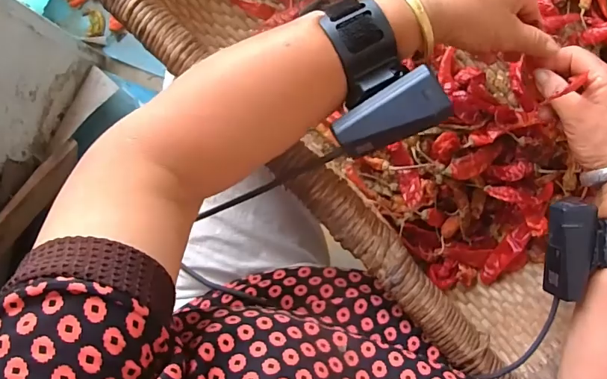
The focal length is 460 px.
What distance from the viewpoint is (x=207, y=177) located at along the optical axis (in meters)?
0.257

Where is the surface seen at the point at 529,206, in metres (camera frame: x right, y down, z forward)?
(0.193, 0.016, 0.361)

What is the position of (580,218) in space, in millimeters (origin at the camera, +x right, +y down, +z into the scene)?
(184, 21, 267)

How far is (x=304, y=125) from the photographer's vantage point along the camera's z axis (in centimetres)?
27.1

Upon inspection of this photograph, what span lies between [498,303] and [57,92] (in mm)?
755

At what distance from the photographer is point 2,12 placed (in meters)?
0.510

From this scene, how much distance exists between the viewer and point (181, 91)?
9.51 inches

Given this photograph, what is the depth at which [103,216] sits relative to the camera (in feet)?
0.684

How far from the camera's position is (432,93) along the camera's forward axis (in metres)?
0.254

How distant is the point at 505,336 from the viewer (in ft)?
1.204

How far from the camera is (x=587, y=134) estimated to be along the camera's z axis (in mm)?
270

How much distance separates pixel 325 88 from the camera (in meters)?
0.261

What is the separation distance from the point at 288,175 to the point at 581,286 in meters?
0.224

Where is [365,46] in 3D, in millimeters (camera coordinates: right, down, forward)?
(34, -81, 250)
